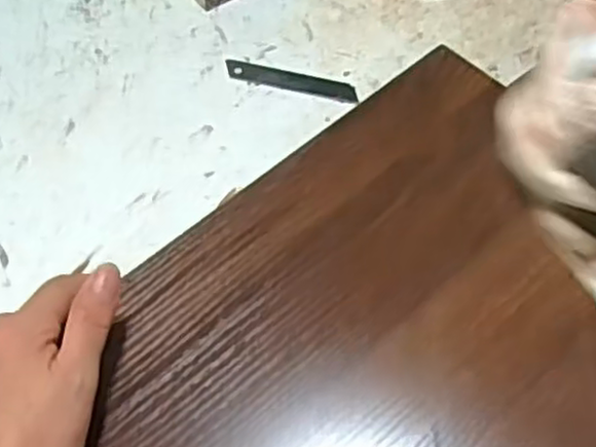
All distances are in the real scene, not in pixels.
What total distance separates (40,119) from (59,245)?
4.21 inches

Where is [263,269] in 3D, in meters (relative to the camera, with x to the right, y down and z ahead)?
(-0.019, 0.025, 0.403)

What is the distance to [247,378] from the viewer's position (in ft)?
1.218

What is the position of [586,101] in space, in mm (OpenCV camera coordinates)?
(155, -66, 396)

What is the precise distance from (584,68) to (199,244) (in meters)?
0.233

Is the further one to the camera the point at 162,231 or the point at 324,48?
the point at 324,48

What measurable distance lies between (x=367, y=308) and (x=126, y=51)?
290 millimetres

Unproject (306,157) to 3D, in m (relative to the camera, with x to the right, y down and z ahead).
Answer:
(0.005, -0.039, 0.440)

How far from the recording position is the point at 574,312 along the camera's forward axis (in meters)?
0.381

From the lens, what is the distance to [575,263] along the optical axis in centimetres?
39.5

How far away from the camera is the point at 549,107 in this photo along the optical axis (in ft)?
1.337

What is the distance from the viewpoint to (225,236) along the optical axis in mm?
413

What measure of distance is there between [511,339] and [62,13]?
16.52 inches

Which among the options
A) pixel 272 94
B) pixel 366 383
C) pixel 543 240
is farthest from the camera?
pixel 272 94

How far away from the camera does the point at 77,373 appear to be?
1.050 ft

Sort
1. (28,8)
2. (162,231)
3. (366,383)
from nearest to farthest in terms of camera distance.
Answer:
1. (366,383)
2. (162,231)
3. (28,8)

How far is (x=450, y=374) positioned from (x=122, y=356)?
0.168 metres

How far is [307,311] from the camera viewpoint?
389mm

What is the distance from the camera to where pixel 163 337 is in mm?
381

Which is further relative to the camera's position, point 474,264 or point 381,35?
point 381,35

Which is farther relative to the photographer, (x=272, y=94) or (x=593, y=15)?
(x=272, y=94)

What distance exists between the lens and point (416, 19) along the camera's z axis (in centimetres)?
57.2

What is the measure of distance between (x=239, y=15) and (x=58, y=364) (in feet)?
1.119
